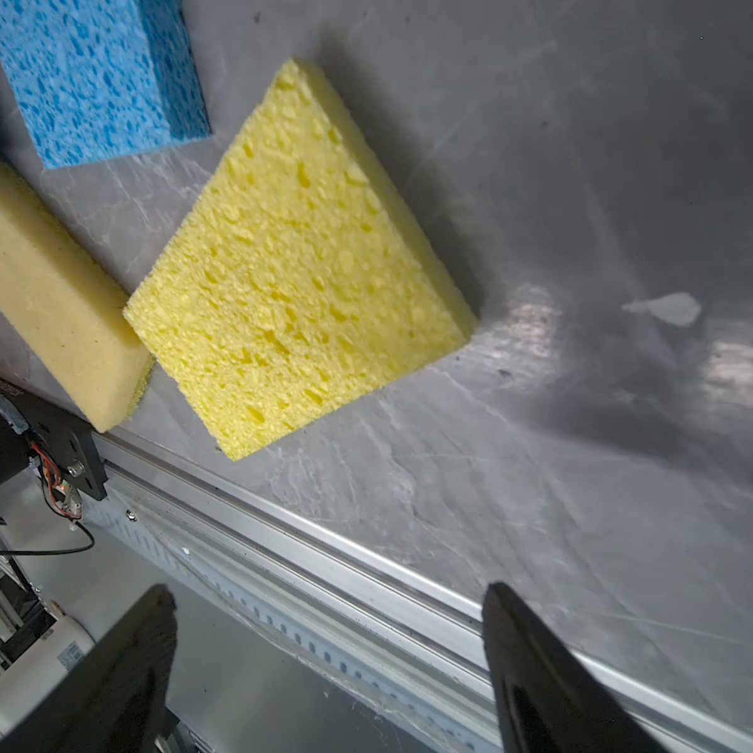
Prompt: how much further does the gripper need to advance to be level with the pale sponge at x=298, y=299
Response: Roughly 59 mm.

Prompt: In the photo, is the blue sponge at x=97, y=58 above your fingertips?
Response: Yes.

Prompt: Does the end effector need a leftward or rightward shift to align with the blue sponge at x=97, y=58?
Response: Left.

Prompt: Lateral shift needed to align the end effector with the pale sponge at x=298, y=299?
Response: 7 mm to the left.

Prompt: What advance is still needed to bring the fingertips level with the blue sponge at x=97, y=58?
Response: Roughly 88 mm.

